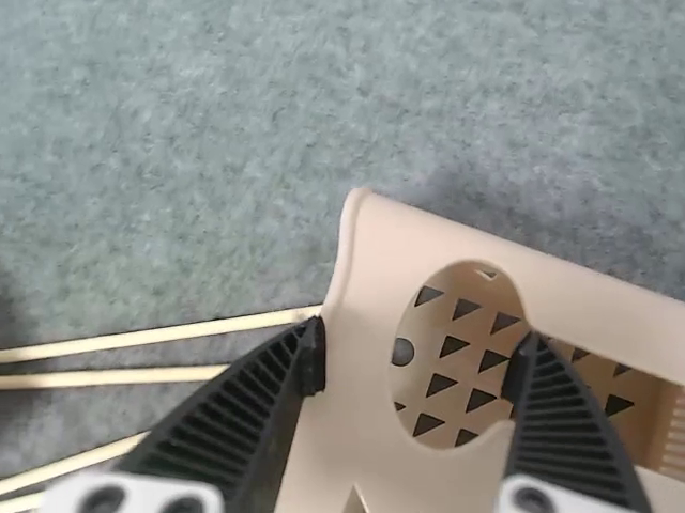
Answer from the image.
Judging by eye, the spot at pixel 96,258 is 21.3 cm from the camera.
From the spot at pixel 107,316 to the spot at pixel 522,493 it is 18.8 cm.
Between the spot at pixel 258,21 and the spot at pixel 323,343, the object deeper in the scene is the spot at pixel 258,21.
Comparing how far the spot at pixel 522,493 and the spot at pixel 107,316 are from the camera, the farther is the spot at pixel 107,316.
